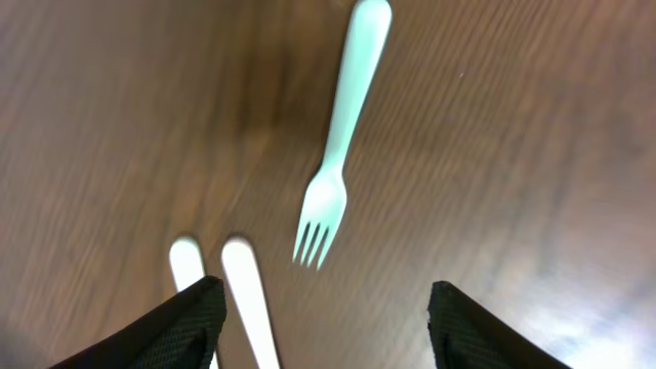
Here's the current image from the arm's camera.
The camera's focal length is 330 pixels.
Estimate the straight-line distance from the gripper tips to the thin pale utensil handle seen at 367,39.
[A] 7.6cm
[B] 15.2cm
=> [B] 15.2cm
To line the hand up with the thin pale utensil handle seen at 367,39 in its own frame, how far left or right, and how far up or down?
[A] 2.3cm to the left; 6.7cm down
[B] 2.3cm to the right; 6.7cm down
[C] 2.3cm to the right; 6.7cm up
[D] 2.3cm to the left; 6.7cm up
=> [C] 2.3cm to the right; 6.7cm up
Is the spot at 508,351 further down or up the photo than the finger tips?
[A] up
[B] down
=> [B] down
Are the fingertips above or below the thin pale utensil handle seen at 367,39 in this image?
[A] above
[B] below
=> [B] below
